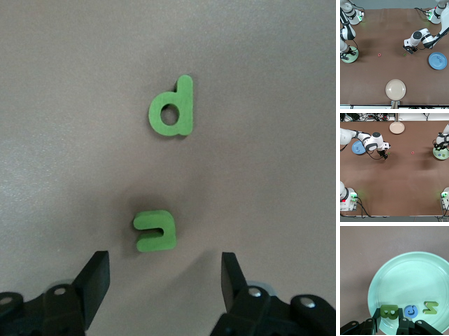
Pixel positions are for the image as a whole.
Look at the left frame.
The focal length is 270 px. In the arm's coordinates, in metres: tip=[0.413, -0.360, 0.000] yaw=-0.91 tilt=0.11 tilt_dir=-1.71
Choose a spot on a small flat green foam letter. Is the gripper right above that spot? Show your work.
Small flat green foam letter: at (168, 231)
Where the gripper would land: (163, 265)
Offset right in the image ≈ 0.003 m
Offset up in the image ≈ 0.027 m
Image right, in the arm's axes = (cos(yaw), sin(yaw)) = (cos(-0.91), sin(-0.91)) = (0.614, -0.790)
Image up, in the arm's axes = (-sin(yaw), cos(yaw)) = (0.790, 0.614)
Move = offset right × image right + offset up × image up = 0.003 × (0.614, -0.790) + 0.027 × (0.790, 0.614) = (0.023, 0.014) m
Goal = tip + move = (0.413, -0.360) + (0.023, 0.014) = (0.436, -0.346) m
Distance to move = √(0.023² + 0.014²) = 0.027 m
Lined up (within 0.02 m)? 0.027 ≥ 0.02, so no
